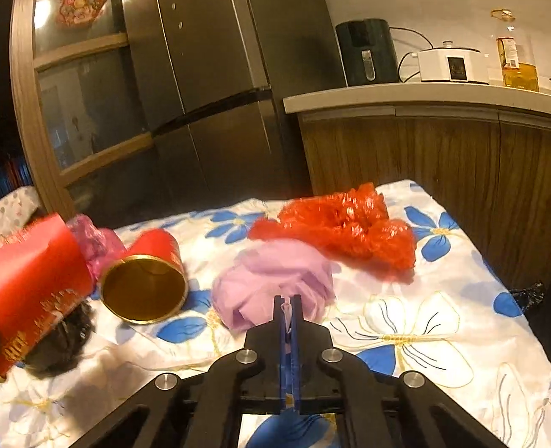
The camera depth at the surface at 441,202 is 65 centimeters.
The distance from the surface at 441,202 to the surface at 294,100 is 54 centimeters.
In camera coordinates, the surface at 229,443 has a depth of 5 centimeters.
The 3D distance between the surface at 319,387 and the surface at 229,443 comes to 3 centimeters.
The additional distance from the camera to the surface at 210,117, beyond the surface at 76,288, is 74 centimeters.
From where the picture was taken, the surface at 444,156 is about 59 centimeters away.
The z-distance from the camera to the surface at 294,100 is 76 centimeters.
